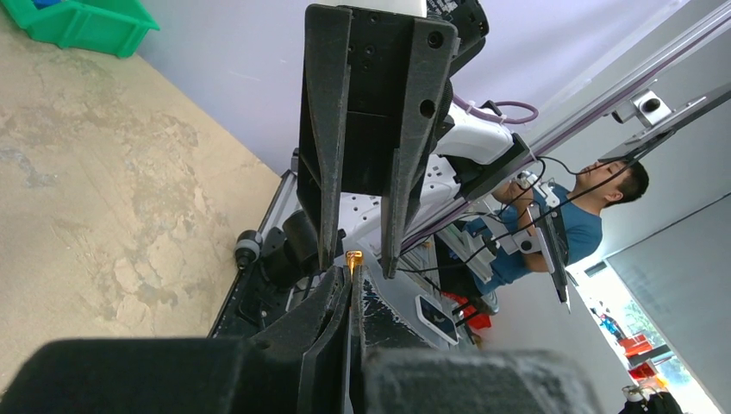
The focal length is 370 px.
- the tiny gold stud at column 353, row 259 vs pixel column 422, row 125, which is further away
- pixel column 422, row 125
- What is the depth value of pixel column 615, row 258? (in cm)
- approximately 288.3 centimeters
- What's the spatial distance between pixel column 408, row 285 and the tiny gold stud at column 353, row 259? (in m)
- approximately 0.801 meters
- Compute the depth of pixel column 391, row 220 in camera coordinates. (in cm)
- approximately 16.1 centimeters
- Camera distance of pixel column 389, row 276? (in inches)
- approximately 6.3 inches
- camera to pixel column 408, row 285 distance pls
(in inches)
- approximately 36.6 inches
